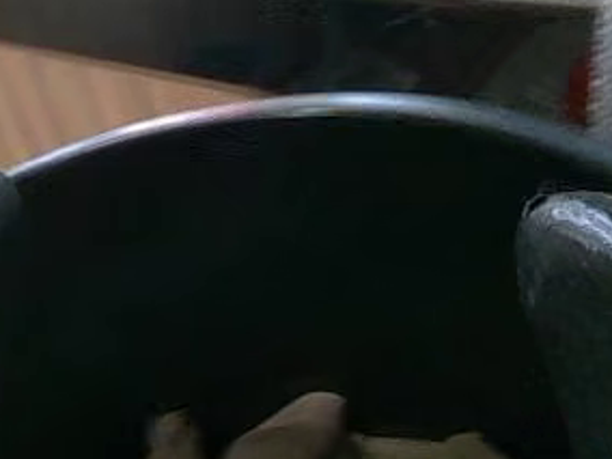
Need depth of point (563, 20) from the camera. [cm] 45.9 cm.
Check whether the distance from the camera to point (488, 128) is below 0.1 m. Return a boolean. False
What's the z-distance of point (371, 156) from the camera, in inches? 10.5 in.
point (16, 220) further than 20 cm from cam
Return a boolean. False
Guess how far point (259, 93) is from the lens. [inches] 25.4 in.
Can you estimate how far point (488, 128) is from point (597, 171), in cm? 3.1 cm.
